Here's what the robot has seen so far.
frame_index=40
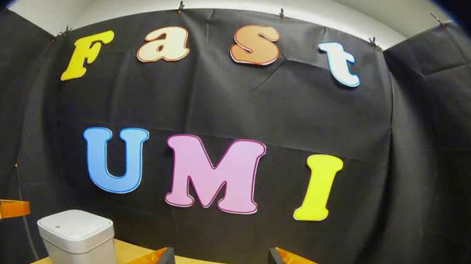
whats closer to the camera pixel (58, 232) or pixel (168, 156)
pixel (58, 232)
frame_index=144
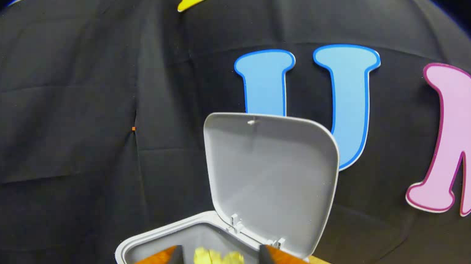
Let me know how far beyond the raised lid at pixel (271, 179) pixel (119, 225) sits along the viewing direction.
about 40.2 cm
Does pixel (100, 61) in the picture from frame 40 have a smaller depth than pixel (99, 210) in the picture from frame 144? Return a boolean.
false
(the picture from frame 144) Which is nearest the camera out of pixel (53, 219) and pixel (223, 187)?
pixel (223, 187)
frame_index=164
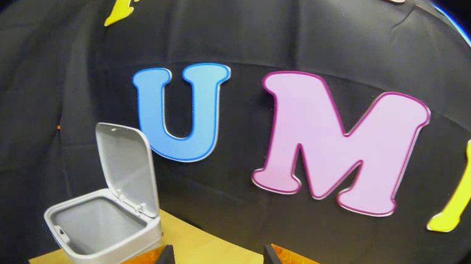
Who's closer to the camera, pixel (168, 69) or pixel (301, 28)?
pixel (301, 28)
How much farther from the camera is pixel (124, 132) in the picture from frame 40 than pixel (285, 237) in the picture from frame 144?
49.8 cm
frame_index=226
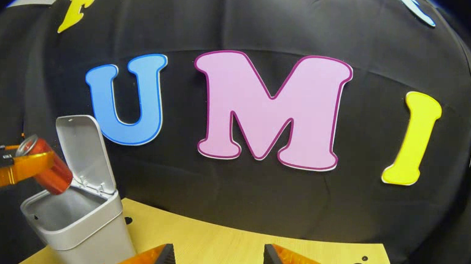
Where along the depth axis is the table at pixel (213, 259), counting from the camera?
about 45.1 cm
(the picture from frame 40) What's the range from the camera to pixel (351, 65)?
about 71.5 cm
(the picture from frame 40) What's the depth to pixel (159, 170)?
about 68.9 cm
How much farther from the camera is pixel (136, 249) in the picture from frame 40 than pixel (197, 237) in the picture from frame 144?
37.9 cm
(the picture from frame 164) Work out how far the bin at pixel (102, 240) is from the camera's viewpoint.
about 35.0 cm
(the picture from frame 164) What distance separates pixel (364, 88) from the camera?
about 31.5 cm
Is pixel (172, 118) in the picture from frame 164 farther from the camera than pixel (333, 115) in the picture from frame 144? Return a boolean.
true
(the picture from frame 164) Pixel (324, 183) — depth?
about 37.5 cm
